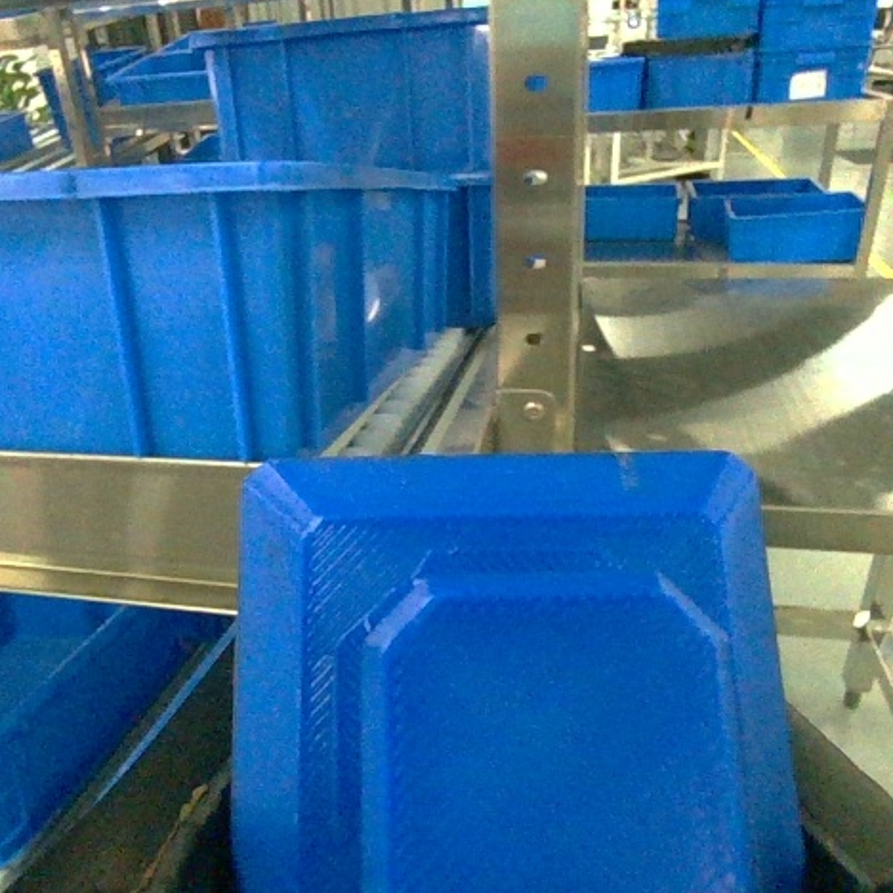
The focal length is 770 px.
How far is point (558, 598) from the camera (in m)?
0.062
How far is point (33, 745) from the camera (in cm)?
86.5
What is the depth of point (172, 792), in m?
0.066
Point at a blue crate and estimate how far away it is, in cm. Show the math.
Pixel: (174, 310)
Edge pixels: (121, 168), (121, 453)
Size in the image = 453 - 168 = 285 px
Physical size ≈ 16.0 cm
Distance from the camera = focal length × physical size / size in the image = 770 × 16.0 / 285 = 43.2 cm
